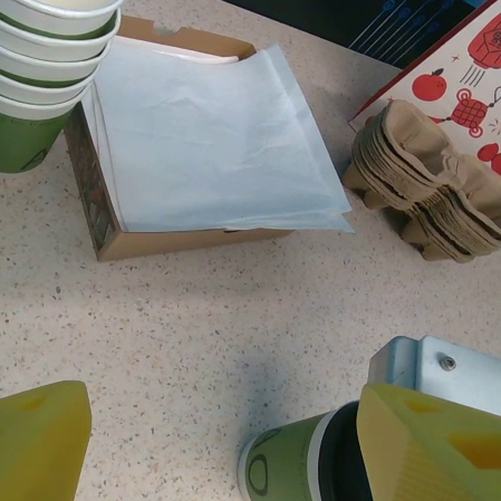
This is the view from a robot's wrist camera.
Input: If the gripper has to get away from the top cup at (75, 8), which way should it move vertically in the image, down or up?
Output: Down
Input: Name the horizontal side of the gripper, as seen in the picture, where the top cup at (75, 8) is.
Output: Left
